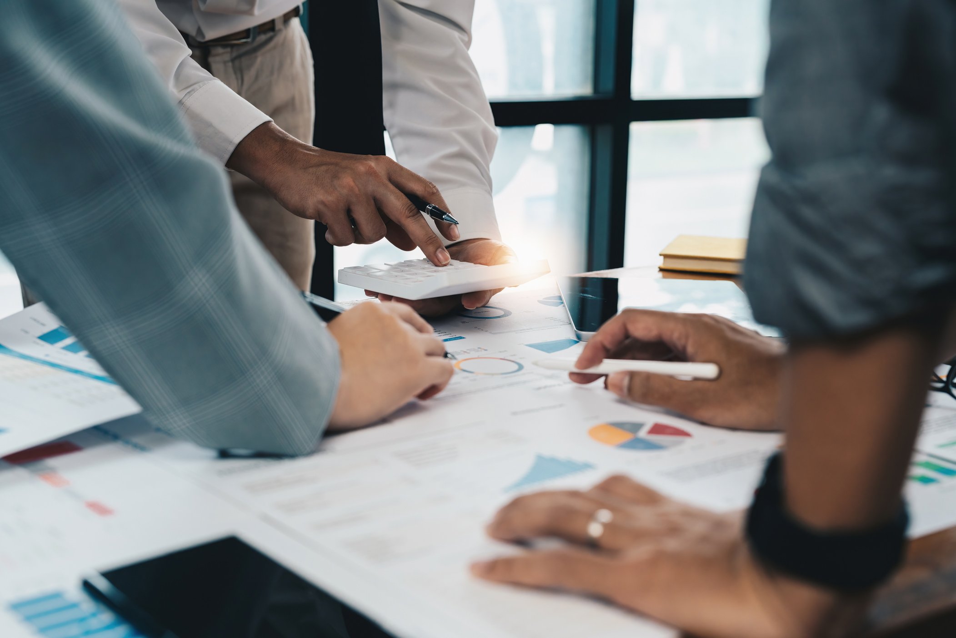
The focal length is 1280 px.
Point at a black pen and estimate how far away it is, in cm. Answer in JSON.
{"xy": [332, 311], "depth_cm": 102.7}
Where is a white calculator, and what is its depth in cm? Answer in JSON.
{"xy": [438, 276], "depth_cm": 113.3}
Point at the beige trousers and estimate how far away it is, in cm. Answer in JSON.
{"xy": [292, 112], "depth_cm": 163.4}
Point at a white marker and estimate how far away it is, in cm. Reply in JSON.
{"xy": [636, 367], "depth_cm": 96.0}
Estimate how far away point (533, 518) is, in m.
0.765
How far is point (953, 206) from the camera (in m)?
0.677
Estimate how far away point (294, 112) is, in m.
1.637
